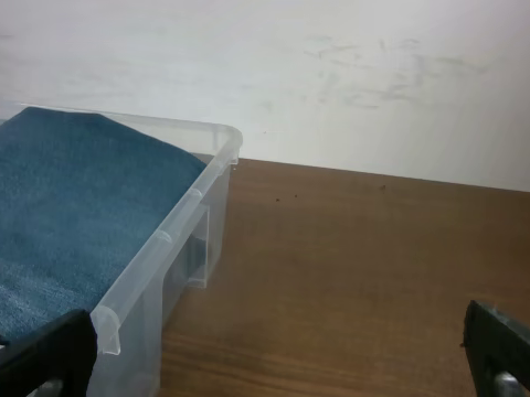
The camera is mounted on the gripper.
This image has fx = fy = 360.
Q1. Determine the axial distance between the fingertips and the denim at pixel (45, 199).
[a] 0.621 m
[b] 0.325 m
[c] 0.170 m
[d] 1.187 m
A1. c

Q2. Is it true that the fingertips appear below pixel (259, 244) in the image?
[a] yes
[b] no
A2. a

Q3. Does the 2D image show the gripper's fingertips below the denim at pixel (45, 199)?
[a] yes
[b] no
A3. a

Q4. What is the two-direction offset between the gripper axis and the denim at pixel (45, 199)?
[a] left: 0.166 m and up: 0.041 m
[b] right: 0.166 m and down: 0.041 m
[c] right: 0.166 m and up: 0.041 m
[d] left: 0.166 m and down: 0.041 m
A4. d

